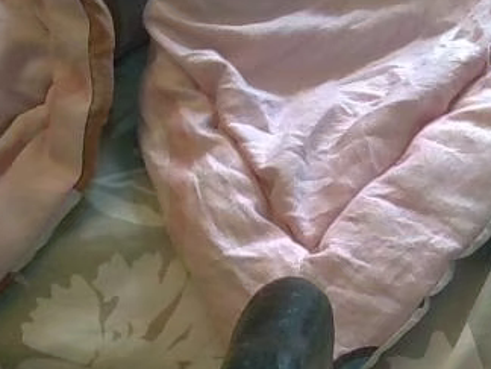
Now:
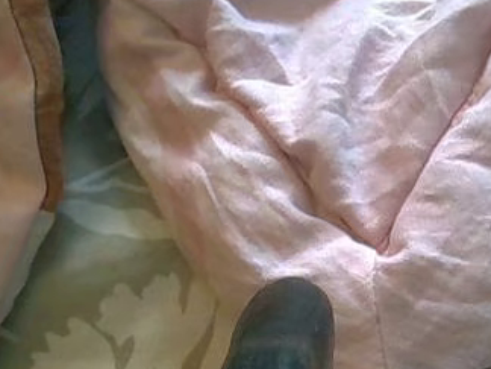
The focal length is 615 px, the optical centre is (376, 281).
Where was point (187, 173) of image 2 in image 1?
[184, 178]
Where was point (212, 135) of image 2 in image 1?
[208, 156]
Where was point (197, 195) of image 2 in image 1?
[189, 193]
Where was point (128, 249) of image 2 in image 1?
[128, 230]
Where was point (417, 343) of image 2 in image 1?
hidden
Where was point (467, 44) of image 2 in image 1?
[398, 125]
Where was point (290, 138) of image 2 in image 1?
[261, 165]
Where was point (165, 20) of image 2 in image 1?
[191, 76]
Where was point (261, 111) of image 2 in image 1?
[245, 145]
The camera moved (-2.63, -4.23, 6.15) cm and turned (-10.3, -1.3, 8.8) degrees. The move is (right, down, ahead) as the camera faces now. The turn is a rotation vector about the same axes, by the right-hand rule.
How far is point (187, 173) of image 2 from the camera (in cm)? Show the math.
Same point in image 1: (184, 178)
Lens distortion: small
Corrected for the turn = (184, 178) rotated by (10.3, 1.3, -8.8) degrees = (169, 93)
Disparity in y = 93 − 173 = -80 px
Pixels from centre = 93 − 281 = -188 px
Depth = (focal length × move down − pixels from centre × move ahead) / disparity = (615 × (-4.23) − (-188) × 6.15) / (-80) = (-2601.45 − (-1156.2)) / (-80) = -1445.25 / (-80) = 18.1 cm
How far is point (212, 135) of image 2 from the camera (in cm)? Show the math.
Same point in image 1: (208, 156)
Lens distortion: small
Corrected for the turn = (208, 156) rotated by (10.3, 1.3, -8.8) degrees = (188, 65)
Disparity in y = 65 − 135 = -70 px
Pixels from centre = 65 − 281 = -216 px
Depth = (focal length × move down − pixels from centre × move ahead) / disparity = (615 × (-4.23) − (-216) × 6.15) / (-70) = (-2601.45 − (-1328.4)) / (-70) = -1273.05 / (-70) = 18.2 cm
